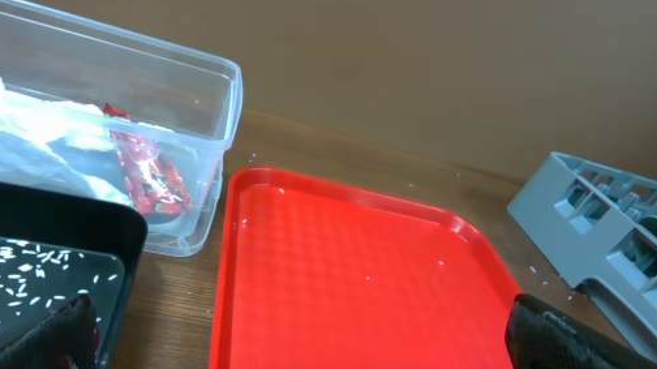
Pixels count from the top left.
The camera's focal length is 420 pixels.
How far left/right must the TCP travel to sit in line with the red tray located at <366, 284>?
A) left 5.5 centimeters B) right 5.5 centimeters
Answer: B) right 5.5 centimeters
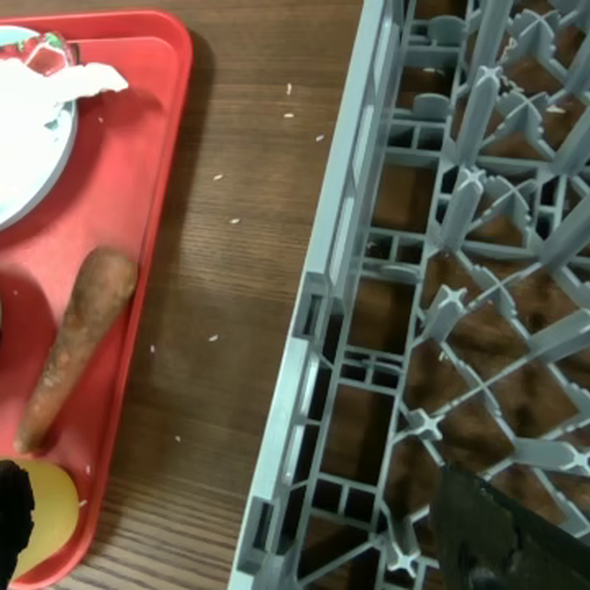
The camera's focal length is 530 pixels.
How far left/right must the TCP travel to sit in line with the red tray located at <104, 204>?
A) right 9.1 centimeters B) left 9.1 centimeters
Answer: B) left 9.1 centimeters
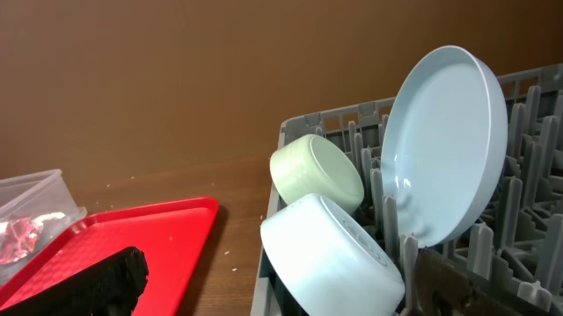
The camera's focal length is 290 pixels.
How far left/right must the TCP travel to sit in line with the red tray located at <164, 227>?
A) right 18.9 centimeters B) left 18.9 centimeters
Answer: B) left 18.9 centimeters
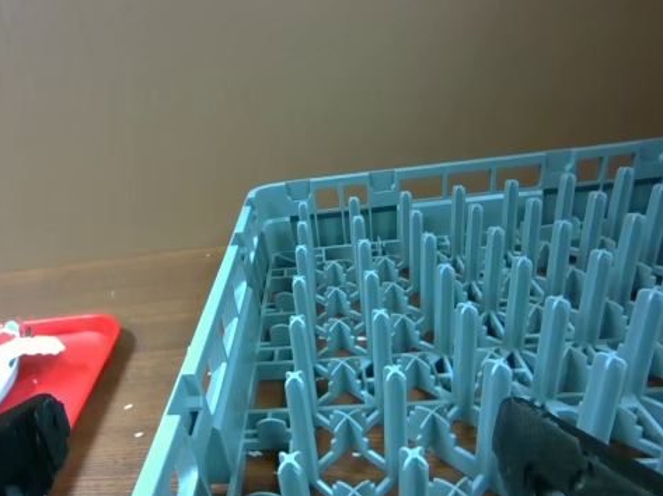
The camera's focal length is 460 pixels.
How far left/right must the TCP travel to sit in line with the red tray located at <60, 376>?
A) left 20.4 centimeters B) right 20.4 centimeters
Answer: A) left 20.4 centimeters
